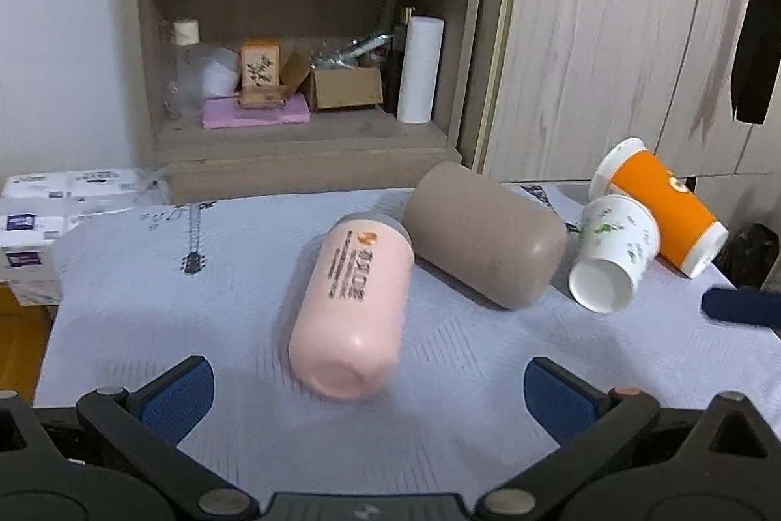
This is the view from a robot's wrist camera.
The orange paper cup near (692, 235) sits 0.363 m from the camera.
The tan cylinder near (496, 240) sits 0.305 m from the camera.
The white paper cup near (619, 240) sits 0.323 m from the camera.
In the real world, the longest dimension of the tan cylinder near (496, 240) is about 0.112 m.
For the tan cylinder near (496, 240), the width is 0.072 m.
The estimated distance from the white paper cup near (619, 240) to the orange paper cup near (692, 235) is 0.113 m.
